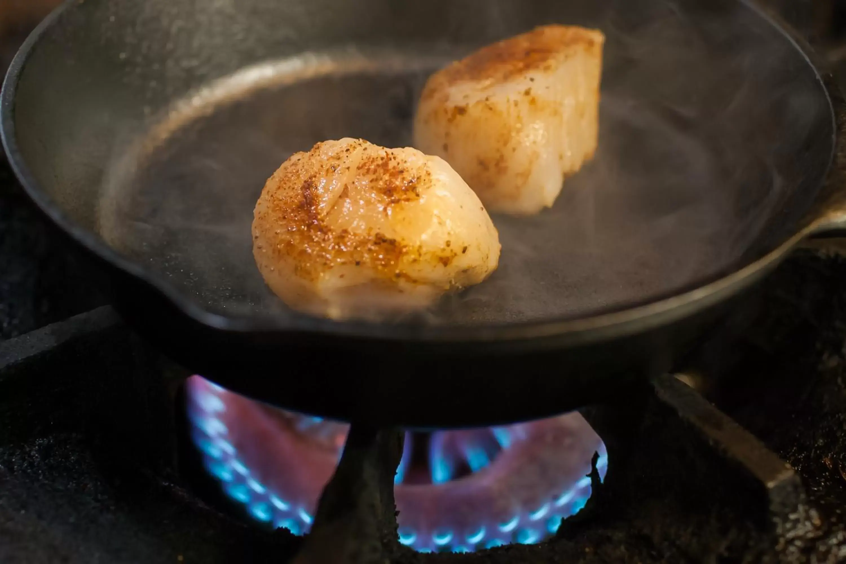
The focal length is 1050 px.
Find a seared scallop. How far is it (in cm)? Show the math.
Location: (370, 230)
Edge pixels: (253, 227), (498, 237)
Apparent span = √((498 - 253)² + (237 - 227)²) = 245 px
Real span ≈ 4.7 cm
Distance = focal length × real span / apparent span = 1050 × 4.7 / 245 = 20.1 cm
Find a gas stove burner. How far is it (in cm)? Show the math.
Location: (427, 471)
Edge pixels: (194, 440), (590, 491)
Apparent span = √((590 - 194)² + (491 - 440)²) = 399 px
Real span ≈ 8.7 cm
Distance = focal length × real span / apparent span = 1050 × 8.7 / 399 = 22.9 cm
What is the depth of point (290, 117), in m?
0.271
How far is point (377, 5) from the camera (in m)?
0.293
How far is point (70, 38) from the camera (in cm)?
24.3
